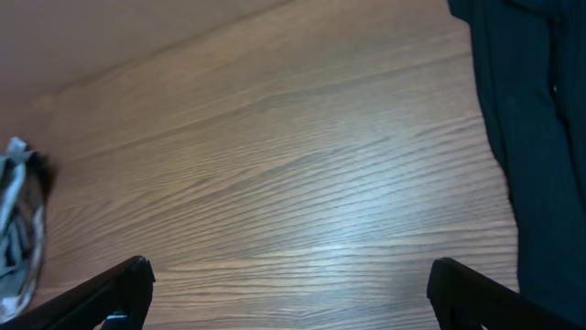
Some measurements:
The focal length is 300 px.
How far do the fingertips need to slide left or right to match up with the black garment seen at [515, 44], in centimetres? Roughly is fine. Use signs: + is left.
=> -25
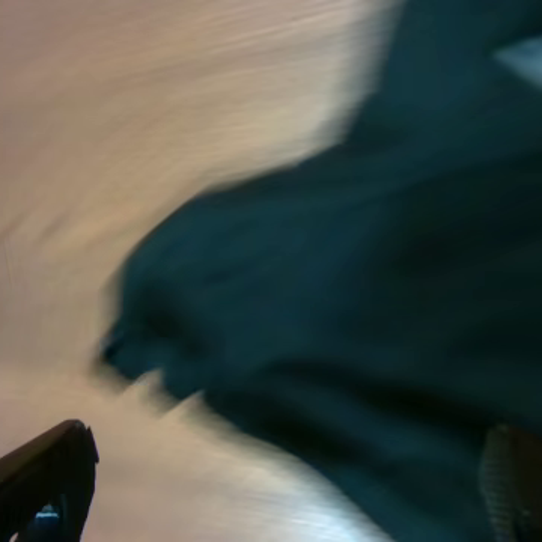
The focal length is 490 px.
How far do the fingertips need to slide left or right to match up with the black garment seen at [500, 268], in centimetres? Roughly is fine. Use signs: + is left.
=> -11
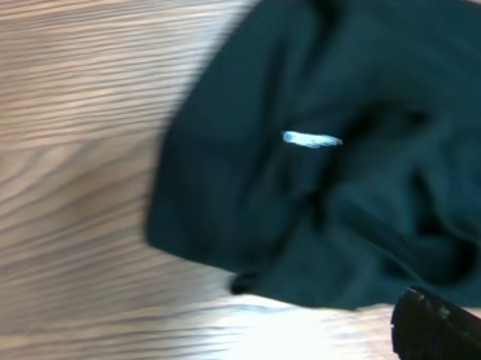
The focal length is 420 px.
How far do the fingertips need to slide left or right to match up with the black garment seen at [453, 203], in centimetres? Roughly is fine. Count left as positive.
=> -17
